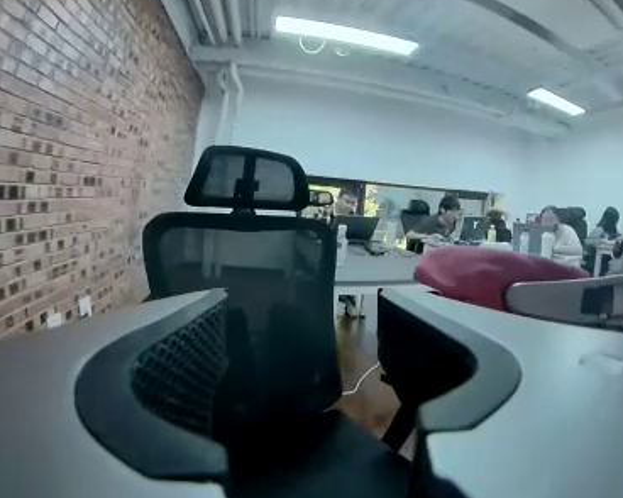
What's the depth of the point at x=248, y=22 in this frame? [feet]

Roughly 6.3 ft

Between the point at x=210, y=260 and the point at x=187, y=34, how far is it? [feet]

Roughly 7.7 ft

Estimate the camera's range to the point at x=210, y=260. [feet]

Roughly 1.9 ft

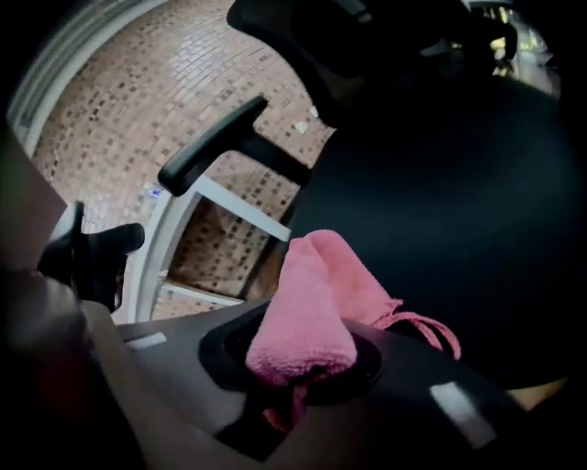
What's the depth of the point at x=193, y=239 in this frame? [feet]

Roughly 2.7 ft

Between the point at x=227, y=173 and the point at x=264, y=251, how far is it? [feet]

Roughly 2.2 ft

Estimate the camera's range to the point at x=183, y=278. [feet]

Roughly 2.7 ft

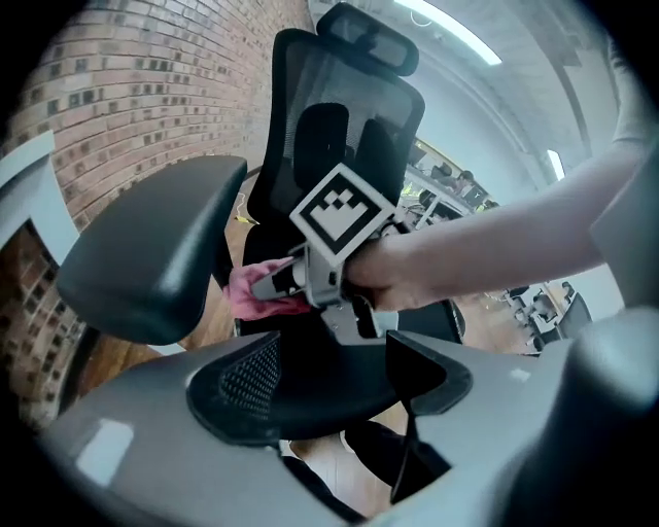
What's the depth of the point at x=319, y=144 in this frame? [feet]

Roughly 1.1 ft

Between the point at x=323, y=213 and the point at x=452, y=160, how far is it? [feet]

Roughly 12.7 ft

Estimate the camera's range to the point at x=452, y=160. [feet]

Roughly 7.7 ft

